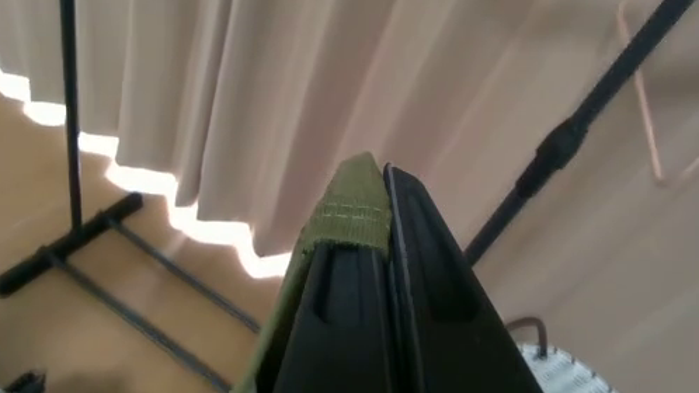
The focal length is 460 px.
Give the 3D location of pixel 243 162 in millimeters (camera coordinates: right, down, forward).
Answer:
(-234, -77, 1019)

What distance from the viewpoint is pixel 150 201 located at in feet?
3.705

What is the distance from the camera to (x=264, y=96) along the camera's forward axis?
2.951 feet

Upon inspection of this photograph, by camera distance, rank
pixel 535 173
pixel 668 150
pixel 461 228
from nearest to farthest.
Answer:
pixel 535 173 < pixel 668 150 < pixel 461 228

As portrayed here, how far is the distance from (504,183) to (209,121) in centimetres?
62.5

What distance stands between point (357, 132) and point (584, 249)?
0.477 meters

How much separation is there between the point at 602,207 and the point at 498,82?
0.294 m

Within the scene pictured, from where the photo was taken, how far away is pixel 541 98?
714 millimetres

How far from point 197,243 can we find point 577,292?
84.2cm

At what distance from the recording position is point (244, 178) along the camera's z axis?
1.063m

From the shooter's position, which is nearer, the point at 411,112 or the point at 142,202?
the point at 411,112

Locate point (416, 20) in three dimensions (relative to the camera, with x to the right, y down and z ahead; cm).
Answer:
(10.8, -28.3, 73.9)

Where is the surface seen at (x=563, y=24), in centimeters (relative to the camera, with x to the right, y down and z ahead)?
(29.9, -24.0, 64.2)

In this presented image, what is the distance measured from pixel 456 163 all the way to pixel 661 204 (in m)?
0.335

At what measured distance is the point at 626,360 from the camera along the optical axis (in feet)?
3.105

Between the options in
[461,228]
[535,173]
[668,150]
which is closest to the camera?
[535,173]

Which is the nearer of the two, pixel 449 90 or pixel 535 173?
pixel 535 173

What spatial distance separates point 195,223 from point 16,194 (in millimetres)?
396

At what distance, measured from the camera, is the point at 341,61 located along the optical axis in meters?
0.770

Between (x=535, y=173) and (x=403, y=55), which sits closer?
(x=535, y=173)

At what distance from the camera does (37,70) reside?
3.609 ft

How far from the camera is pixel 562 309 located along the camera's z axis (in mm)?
931

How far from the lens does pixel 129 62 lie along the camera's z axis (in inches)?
36.78
